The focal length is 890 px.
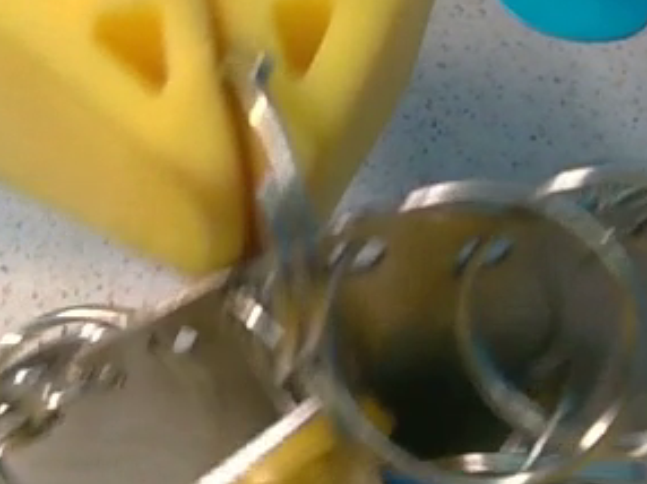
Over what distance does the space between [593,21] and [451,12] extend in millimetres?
64

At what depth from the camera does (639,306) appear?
72 millimetres

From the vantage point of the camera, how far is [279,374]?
7.2 centimetres

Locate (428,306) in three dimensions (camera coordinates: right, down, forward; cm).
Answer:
(0.8, 0.5, 7.1)

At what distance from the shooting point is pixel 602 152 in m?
0.364

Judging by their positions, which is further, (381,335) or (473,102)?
(473,102)

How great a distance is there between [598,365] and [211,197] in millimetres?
35

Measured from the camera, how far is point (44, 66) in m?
0.060

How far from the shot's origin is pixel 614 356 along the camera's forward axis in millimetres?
72

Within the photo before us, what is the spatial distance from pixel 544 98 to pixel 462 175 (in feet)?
0.194

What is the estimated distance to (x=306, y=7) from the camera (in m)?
0.065

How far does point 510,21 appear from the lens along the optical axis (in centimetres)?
41.4

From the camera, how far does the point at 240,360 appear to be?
0.076 meters

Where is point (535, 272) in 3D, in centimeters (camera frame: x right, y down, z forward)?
(1.6, 0.2, 7.1)

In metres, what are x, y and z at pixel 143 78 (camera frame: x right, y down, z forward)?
(-0.013, -0.012, 0.064)

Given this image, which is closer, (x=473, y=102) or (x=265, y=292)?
(x=265, y=292)

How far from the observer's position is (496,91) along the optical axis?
1.258 ft

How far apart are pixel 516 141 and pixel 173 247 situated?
0.314 metres

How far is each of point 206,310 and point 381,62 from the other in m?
0.025
